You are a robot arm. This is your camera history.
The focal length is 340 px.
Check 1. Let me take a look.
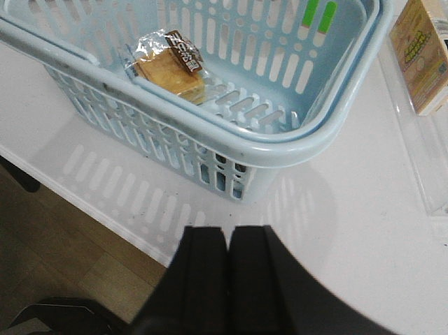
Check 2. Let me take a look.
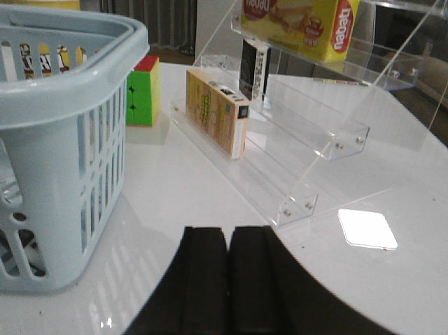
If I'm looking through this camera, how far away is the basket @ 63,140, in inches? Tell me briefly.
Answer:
Maybe 8.0 in.
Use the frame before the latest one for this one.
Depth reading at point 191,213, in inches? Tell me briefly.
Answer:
Around 15.5 in.
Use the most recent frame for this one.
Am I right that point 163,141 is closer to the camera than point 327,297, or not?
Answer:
no
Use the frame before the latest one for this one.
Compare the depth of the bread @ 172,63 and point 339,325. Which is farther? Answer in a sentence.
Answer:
The bread @ 172,63 is the farther one.
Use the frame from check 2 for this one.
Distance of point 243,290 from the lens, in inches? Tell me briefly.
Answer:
Depth: 3.2 in.
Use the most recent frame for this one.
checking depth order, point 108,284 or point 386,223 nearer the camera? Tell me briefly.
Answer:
Looks like point 108,284.
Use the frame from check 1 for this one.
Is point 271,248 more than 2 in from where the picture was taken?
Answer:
yes
